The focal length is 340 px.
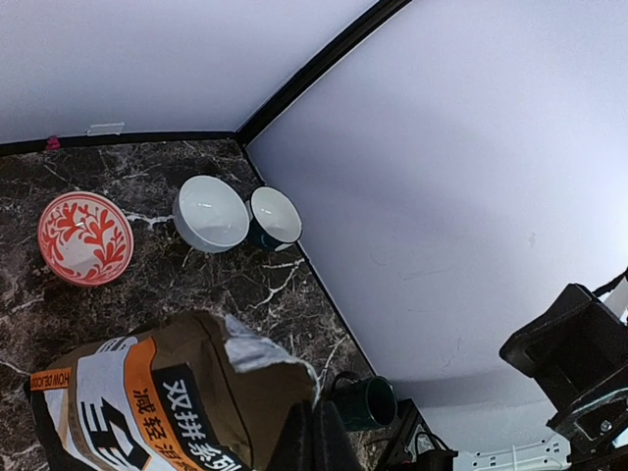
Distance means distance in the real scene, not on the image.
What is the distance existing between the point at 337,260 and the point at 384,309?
0.146 m

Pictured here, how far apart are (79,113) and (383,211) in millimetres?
560

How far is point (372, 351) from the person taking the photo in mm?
723

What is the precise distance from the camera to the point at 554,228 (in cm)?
48.0

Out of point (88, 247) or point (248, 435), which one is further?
point (88, 247)

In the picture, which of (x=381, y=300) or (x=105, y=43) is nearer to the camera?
(x=105, y=43)

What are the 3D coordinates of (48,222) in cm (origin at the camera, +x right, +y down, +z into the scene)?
(-28.1, -1.6, 29.4)

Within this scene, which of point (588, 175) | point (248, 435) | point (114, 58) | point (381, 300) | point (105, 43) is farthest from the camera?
point (381, 300)

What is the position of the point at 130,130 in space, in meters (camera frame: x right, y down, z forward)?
(-0.303, -0.184, 0.512)

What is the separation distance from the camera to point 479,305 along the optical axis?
58.0 centimetres

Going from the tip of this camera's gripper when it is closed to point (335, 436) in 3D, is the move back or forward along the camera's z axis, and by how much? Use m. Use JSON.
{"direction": "back", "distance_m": 0.022}

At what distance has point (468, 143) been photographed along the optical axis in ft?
1.752

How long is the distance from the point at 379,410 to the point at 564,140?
1.850 feet

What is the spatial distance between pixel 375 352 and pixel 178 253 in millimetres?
489

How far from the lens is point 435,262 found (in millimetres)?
611

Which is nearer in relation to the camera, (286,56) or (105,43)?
(105,43)

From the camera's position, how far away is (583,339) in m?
0.156

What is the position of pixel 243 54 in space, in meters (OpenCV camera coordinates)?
(-0.104, -0.309, 0.508)

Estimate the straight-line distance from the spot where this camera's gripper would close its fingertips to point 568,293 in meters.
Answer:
0.171

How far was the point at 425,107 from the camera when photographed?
558 mm

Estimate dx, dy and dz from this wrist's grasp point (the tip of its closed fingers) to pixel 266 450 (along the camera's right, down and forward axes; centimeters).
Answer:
(-1.6, 2.0, 0.8)

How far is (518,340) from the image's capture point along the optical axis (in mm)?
138

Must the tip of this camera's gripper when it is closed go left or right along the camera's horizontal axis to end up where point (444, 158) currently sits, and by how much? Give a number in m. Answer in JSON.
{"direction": "right", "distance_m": 0.249}

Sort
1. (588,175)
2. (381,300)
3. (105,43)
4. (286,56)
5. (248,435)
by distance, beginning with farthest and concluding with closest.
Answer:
(381,300) > (286,56) > (588,175) > (105,43) > (248,435)

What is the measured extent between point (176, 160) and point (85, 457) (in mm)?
484

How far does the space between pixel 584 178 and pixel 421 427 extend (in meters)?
0.630

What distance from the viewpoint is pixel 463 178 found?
0.553m
